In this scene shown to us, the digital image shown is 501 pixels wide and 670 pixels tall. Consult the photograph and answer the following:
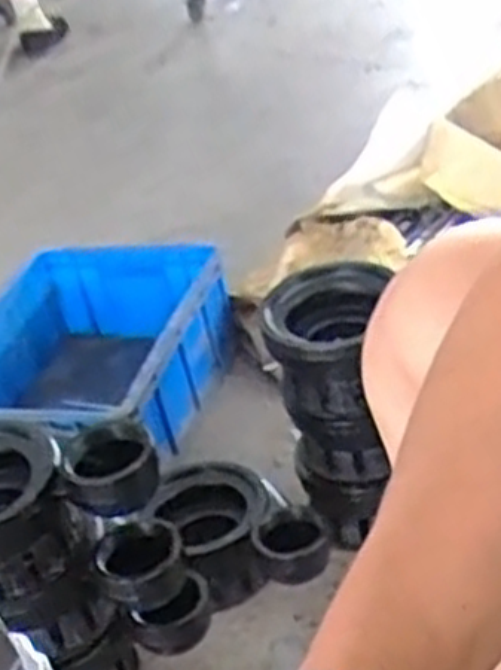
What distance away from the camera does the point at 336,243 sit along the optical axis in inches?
56.71

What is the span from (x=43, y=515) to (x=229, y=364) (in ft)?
2.010

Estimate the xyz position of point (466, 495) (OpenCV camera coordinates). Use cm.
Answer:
(7.2, 5.3, 32.6)

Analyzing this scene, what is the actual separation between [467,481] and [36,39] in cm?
264.9

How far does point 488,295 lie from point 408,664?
0.149 m

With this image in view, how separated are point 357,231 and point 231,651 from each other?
666mm

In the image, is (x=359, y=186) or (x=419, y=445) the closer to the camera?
(x=419, y=445)

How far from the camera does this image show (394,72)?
2.321 meters

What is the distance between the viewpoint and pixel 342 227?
1453 mm

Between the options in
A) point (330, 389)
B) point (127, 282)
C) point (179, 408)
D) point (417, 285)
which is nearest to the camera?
point (417, 285)

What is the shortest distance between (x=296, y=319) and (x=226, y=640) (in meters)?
0.321

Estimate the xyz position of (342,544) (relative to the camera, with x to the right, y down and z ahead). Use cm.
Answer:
(9.4, 21.4, 101.0)

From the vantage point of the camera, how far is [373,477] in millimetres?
980

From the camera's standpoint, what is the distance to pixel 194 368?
1295mm

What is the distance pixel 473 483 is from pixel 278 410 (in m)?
0.931

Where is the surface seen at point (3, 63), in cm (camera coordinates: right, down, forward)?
(-57.2, -62.7, 255.1)

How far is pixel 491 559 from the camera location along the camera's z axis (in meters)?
0.320

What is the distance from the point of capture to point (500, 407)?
343mm

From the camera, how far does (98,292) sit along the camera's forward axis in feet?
4.654

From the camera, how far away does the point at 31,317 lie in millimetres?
1395

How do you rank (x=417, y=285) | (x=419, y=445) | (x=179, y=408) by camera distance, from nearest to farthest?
(x=419, y=445) → (x=417, y=285) → (x=179, y=408)

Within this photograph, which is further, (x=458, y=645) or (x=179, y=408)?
(x=179, y=408)

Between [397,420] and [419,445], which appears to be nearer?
[419,445]
